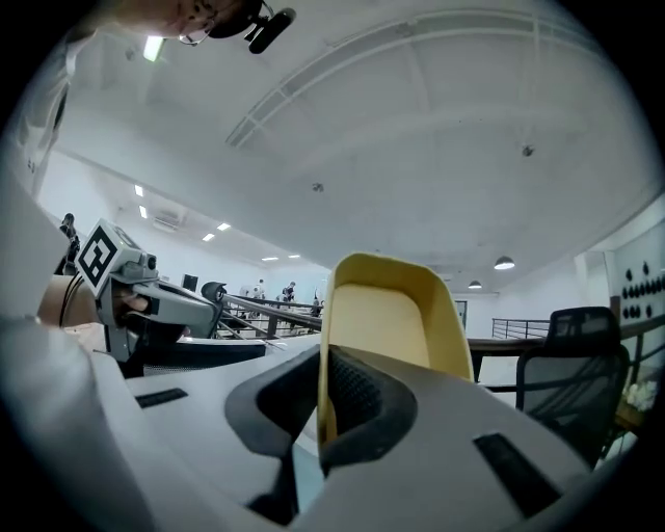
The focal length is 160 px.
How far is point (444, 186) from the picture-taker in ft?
8.248

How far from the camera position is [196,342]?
246 mm

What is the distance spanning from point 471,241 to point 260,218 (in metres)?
5.278

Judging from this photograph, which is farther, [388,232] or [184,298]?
[388,232]

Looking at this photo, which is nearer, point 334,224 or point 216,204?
point 216,204

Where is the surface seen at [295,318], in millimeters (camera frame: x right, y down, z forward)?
(-256, 387, 1132)

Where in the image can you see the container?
(391,318)

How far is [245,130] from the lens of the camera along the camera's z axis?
1758 mm

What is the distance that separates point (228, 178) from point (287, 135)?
1204 millimetres

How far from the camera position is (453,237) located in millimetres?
3623

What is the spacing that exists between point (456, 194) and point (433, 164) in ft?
3.072

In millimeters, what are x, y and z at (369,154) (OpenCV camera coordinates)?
(668, -1901, 2277)

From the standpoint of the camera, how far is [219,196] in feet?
7.026

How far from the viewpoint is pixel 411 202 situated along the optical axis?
10.174ft

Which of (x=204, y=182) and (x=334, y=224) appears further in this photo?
(x=334, y=224)

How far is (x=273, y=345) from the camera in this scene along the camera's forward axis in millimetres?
362

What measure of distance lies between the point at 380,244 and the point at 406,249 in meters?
0.882

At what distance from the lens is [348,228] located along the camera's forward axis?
428.5 centimetres
